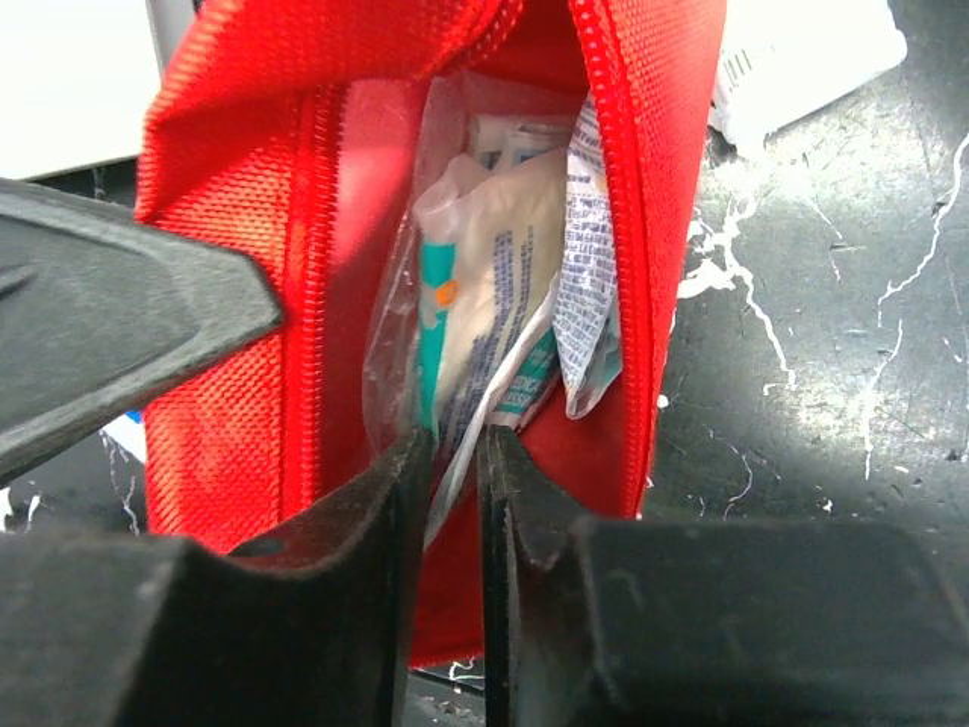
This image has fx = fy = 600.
Left of the end effector or right of it, where's the red pouch?
left
